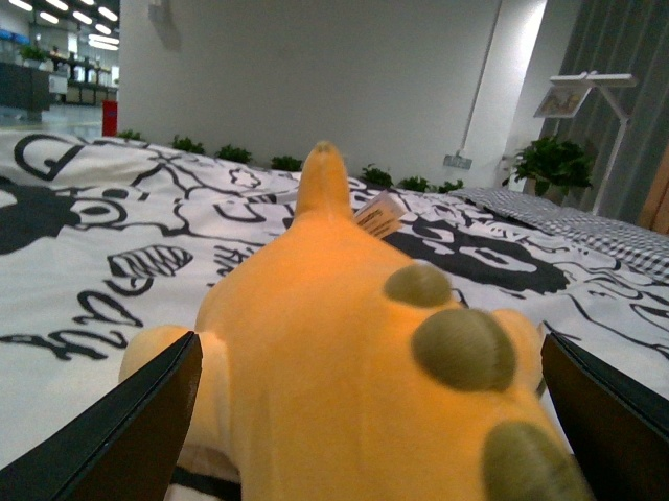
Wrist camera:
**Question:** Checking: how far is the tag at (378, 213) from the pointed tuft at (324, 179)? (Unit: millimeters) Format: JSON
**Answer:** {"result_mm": 43}

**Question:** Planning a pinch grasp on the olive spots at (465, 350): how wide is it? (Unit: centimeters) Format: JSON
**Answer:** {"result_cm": 2.0}

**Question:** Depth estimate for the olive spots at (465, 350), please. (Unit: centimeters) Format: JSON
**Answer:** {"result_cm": 8.3}

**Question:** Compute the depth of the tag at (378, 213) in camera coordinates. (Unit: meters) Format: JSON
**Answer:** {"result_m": 0.258}

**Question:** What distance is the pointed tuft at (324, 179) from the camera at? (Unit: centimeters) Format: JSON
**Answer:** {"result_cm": 23.8}

